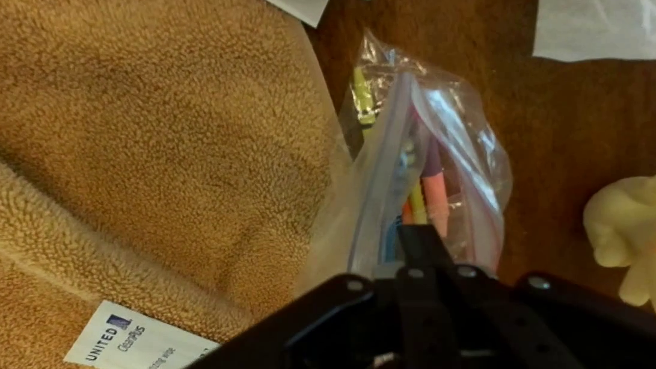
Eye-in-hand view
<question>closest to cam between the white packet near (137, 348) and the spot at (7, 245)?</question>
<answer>The spot at (7, 245).</answer>
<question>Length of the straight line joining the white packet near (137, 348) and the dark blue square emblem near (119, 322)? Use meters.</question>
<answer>~0.019 m.</answer>
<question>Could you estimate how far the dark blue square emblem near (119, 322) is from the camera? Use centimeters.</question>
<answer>~20.4 cm.</answer>
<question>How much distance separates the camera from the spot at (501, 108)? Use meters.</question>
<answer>~0.221 m.</answer>
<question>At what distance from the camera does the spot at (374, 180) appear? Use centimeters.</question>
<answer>~18.6 cm.</answer>
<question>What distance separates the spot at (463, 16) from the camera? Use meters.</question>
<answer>~0.204 m.</answer>
